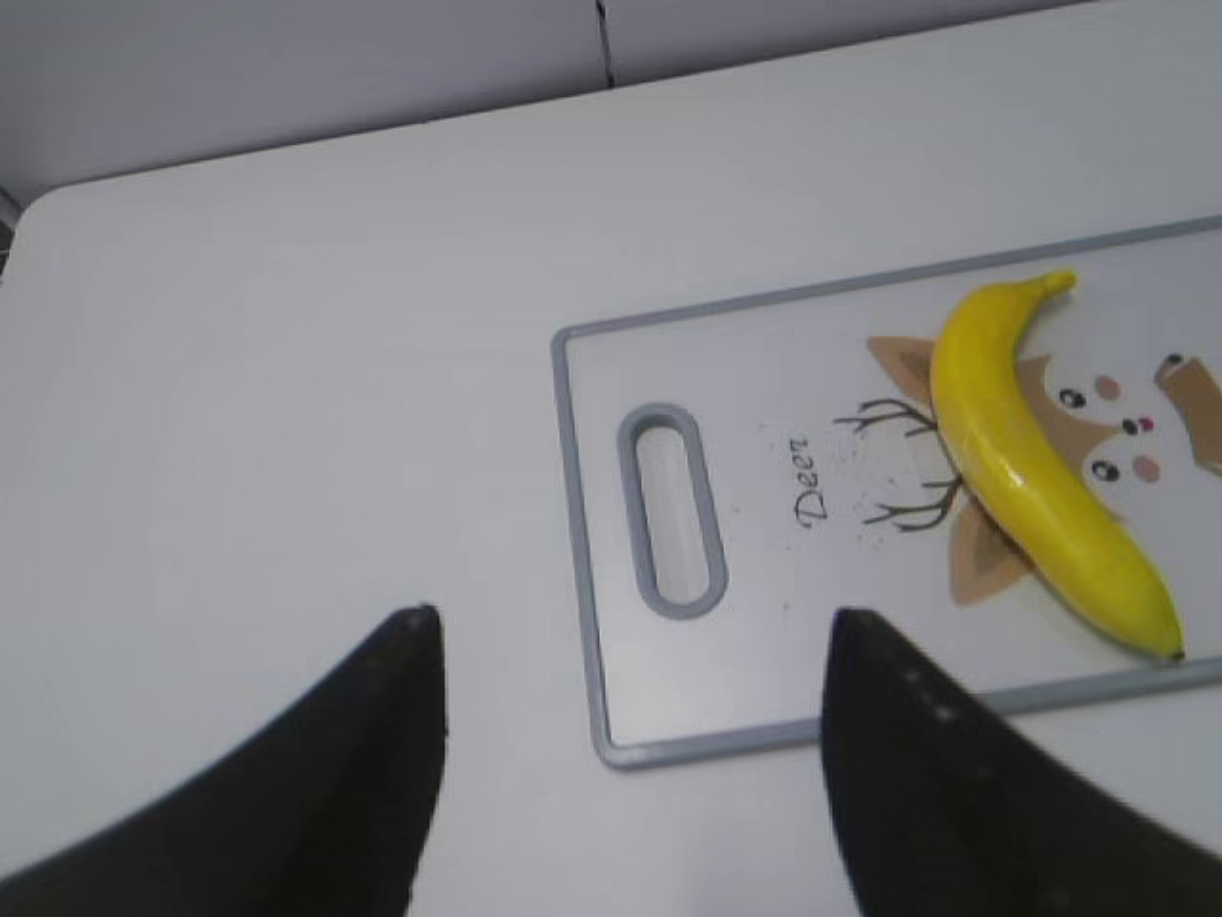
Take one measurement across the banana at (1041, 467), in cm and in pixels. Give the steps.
True size ≈ 15.7 cm
Opposite edges: (987, 287), (1087, 620)
Size in the image = √((1087 - 987)² + (620 - 287)²) = 348 px
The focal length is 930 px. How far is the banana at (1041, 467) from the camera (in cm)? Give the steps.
Distance = focal length · true size / size in the image = 930 · 15.7 / 348 = 42.0 cm
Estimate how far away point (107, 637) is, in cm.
44.3
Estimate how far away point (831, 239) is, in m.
0.510
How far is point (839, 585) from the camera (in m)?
0.410
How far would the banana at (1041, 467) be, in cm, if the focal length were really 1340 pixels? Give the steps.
Distance = focal length · true size / size in the image = 1340 · 15.7 / 348 = 60.5 cm
